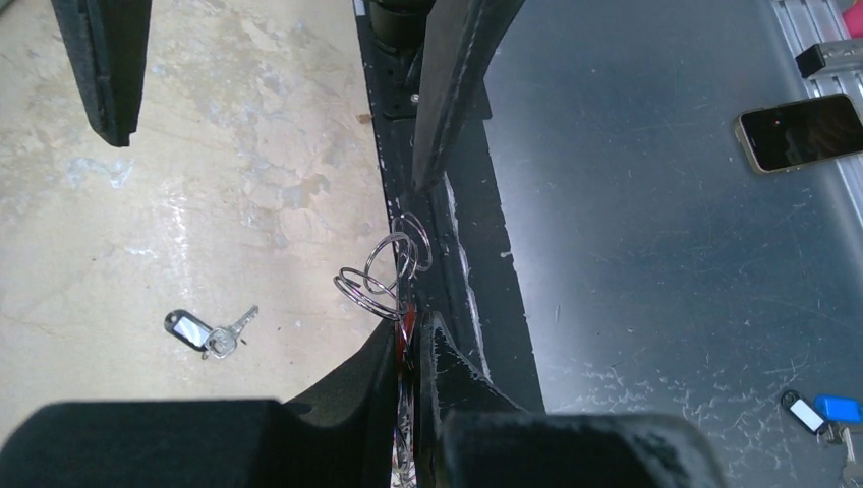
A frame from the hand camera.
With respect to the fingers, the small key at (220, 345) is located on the left.
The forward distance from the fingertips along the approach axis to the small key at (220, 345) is 113 millimeters.
